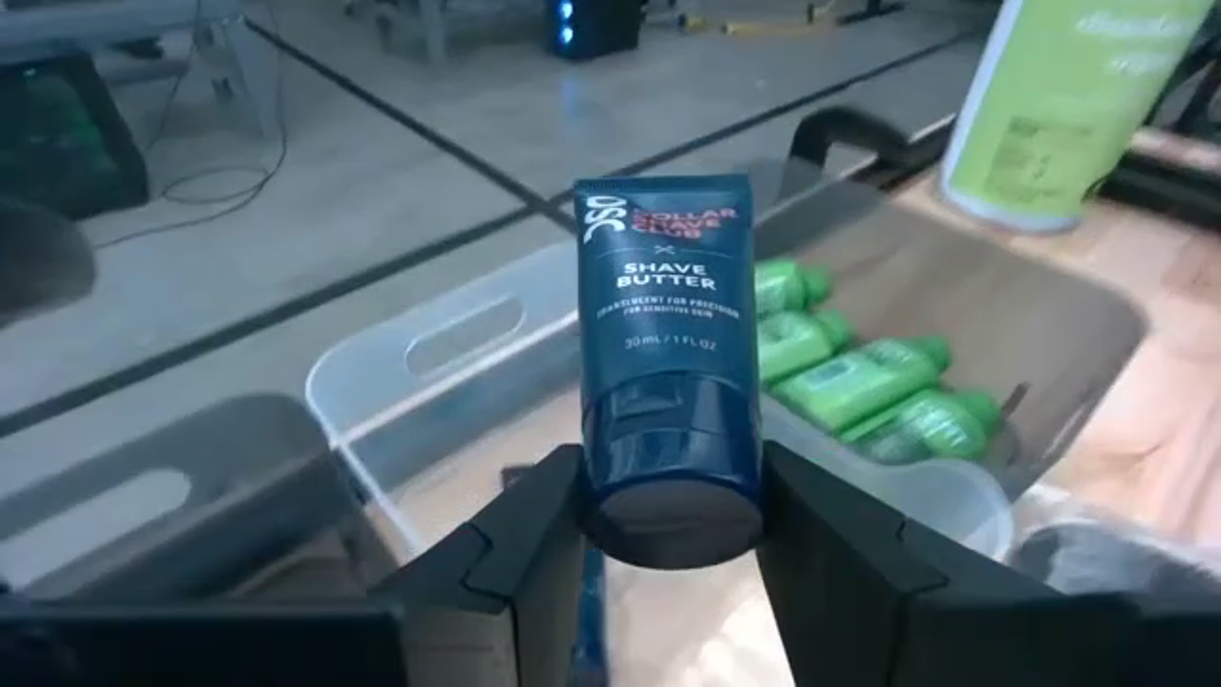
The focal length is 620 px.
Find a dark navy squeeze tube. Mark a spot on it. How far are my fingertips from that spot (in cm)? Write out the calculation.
Where the fingertips would meet: at (671, 457), depth ≈ 11.0 cm
Dark navy squeeze tube: at (672, 518), depth ≈ 9.4 cm
Ahead = object depth - fingertip depth = 9.4 - 11.0 = -1.6 cm
Right of the fingertips ≈ -0.1 cm
Down from the fingertips ≈ 0.7 cm
Total distance = √(ahead² + right² + down²) = √((-1.6)² + (-0.1)² + 0.7²) = 1.7 cm
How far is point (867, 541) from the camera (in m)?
0.069
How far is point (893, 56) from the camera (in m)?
3.545
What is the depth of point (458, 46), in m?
3.560
